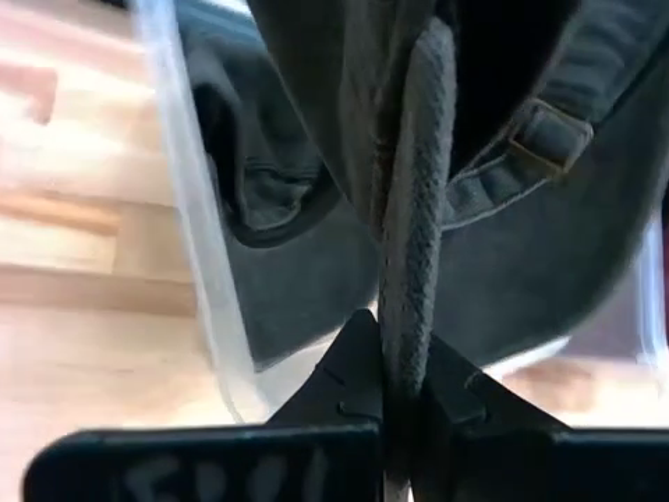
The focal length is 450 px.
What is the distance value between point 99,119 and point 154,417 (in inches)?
8.02

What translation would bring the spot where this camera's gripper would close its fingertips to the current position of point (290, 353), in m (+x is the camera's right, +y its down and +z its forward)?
(-0.039, 0.040, 0.156)

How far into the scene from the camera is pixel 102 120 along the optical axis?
0.316 meters

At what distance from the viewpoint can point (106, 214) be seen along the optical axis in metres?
0.303

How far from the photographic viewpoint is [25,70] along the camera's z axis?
0.301m

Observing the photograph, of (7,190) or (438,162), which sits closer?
(438,162)

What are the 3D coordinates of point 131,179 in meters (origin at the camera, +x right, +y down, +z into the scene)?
(-0.140, -0.049, 0.315)

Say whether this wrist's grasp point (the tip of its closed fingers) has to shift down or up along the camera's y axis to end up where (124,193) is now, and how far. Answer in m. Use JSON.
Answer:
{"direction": "up", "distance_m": 0.060}

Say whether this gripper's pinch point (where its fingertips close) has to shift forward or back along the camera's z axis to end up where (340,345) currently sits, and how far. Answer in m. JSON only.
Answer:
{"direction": "back", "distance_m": 0.023}

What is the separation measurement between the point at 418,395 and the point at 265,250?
0.670 ft

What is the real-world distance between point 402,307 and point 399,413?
0.062ft

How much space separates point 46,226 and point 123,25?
6.37 inches

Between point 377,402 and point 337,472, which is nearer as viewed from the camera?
point 337,472

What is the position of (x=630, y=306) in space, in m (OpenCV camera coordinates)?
(0.195, 0.036, 0.288)

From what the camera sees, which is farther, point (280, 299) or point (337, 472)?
point (280, 299)

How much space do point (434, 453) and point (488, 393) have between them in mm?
13

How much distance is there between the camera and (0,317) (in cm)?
26.5

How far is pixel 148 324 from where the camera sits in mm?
298

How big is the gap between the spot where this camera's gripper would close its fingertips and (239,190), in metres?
0.183

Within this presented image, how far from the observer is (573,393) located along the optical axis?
0.461 meters

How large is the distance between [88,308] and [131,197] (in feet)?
0.260

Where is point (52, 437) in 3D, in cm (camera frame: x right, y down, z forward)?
(-16.2, 10.7, 26.2)

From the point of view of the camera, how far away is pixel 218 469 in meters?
0.037

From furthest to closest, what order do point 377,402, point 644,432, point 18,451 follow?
1. point 18,451
2. point 377,402
3. point 644,432

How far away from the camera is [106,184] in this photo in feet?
1.009

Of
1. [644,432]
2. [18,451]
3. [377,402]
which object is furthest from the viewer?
[18,451]

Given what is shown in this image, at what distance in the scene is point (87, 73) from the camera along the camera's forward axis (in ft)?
1.045
